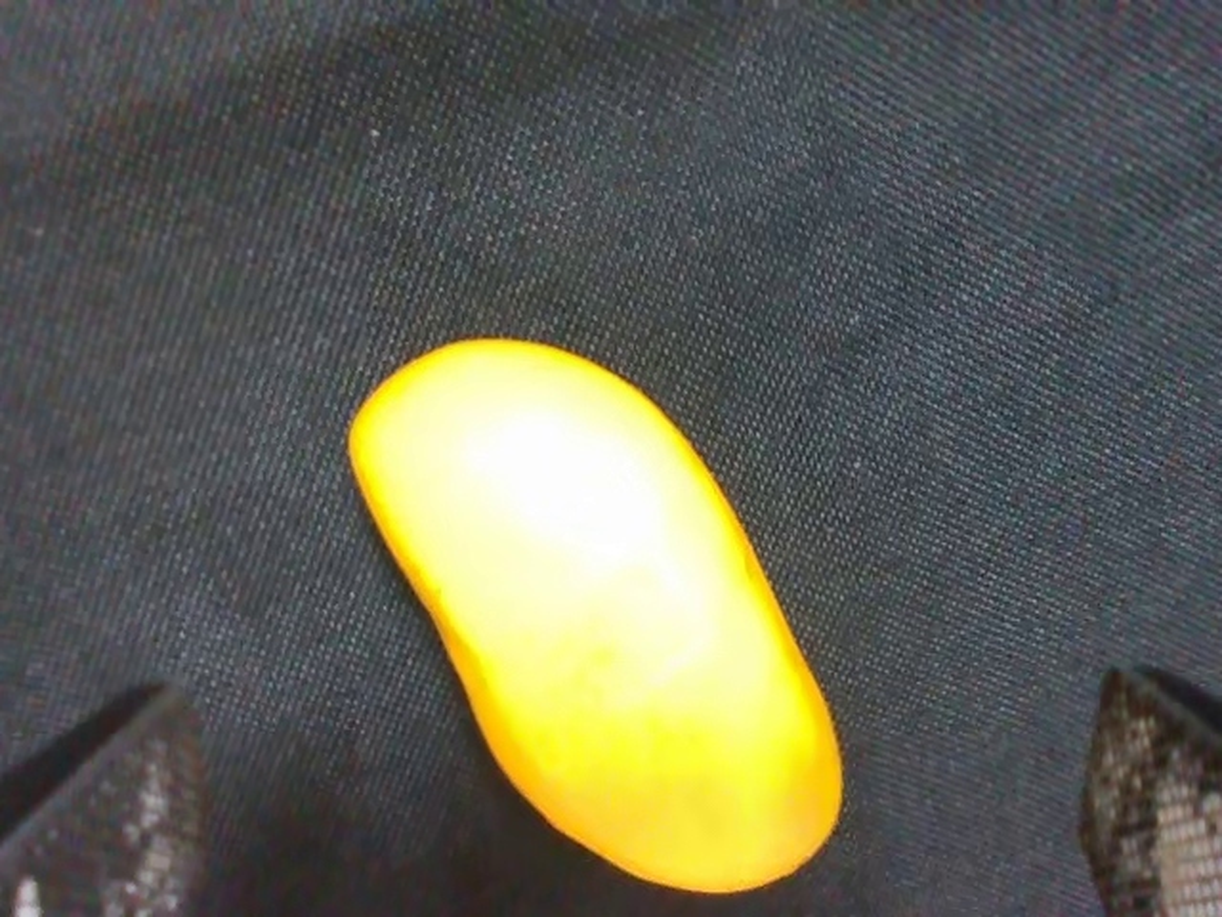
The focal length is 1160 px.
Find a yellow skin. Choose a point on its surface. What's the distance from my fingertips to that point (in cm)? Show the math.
Where the fingertips would meet: pixel (639, 750), depth ~ 12.0 cm
Yellow skin: pixel (569, 545), depth ~ 19.0 cm
Forward = object depth - fingertip depth = 19.0 - 12.0 = 7.0 cm
Right of the fingertips ~ -1.0 cm
Down from the fingertips ~ -1.6 cm
Straight-line distance = sqrt(forward**2 + right**2 + down**2) = sqrt(7.0**2 + (-1.0)**2 + (-1.6)**2) = 7.2 cm
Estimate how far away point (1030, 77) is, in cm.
23.2
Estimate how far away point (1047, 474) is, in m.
0.26
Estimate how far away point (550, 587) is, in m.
0.19
